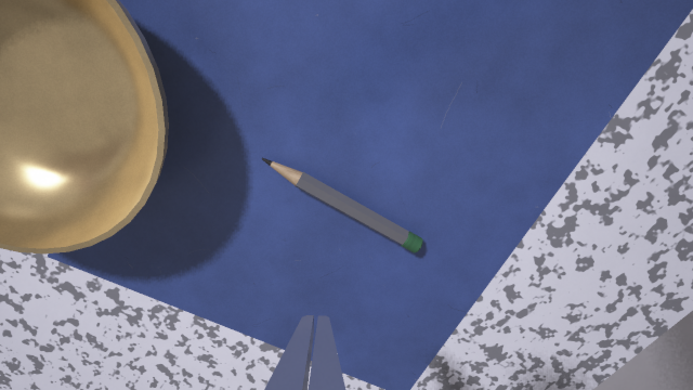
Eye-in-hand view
What depth would a depth sensor at the camera report for the bowl at column 75, row 122, in millimetres? Reply in plain English. Answer: About 222 millimetres.
What depth would a depth sensor at the camera report for the spot at pixel column 212, row 88, in millimetres? Reply in plain English. Answer: About 217 millimetres.
What depth would a depth sensor at the camera report for the pencil at column 349, row 207, in millimetres? Reply in plain English. Answer: About 230 millimetres.
What depth would a depth sensor at the camera report for the spot at pixel column 118, row 4, in millimetres? Reply in plain English. Answer: About 161 millimetres.
What depth would a depth sensor at the camera report for the spot at pixel column 29, row 190, in millimetres? Reply in plain English. Answer: About 224 millimetres.
